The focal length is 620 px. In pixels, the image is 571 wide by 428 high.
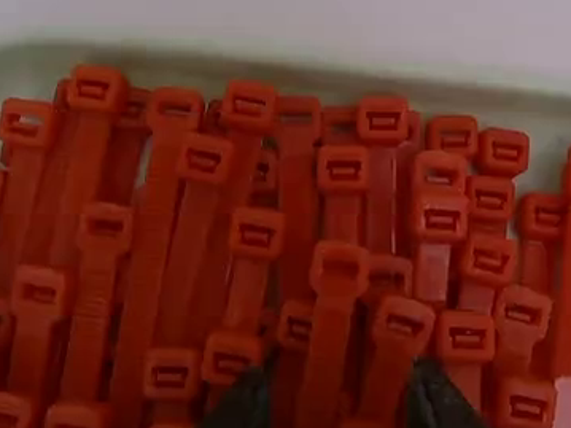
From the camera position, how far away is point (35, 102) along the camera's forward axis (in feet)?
0.371

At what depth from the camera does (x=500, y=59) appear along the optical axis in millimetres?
122

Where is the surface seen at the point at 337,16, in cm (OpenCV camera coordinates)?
(1.1, -4.1, 12.5)

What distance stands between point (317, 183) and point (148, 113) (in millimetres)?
33

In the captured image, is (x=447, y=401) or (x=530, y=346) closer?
(x=447, y=401)

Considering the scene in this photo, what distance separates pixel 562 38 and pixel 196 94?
0.247ft

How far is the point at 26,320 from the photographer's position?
0.107 meters

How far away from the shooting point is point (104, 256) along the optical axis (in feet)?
0.358

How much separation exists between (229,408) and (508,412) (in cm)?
4.8

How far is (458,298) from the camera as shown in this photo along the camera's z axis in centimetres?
10.7

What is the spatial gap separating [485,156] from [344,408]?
51 mm

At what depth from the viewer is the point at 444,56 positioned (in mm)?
123

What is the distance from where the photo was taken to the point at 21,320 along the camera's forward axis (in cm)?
10.7

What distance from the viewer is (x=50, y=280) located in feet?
0.351

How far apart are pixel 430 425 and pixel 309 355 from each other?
0.101ft

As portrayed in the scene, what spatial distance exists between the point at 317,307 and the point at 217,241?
0.069ft

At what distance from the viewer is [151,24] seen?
12.6 cm

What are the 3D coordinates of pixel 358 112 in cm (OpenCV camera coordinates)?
(1.3, -1.8, 11.0)

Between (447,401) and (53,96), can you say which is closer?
(447,401)

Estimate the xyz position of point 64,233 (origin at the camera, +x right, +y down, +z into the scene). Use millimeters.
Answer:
(-38, 3, 112)
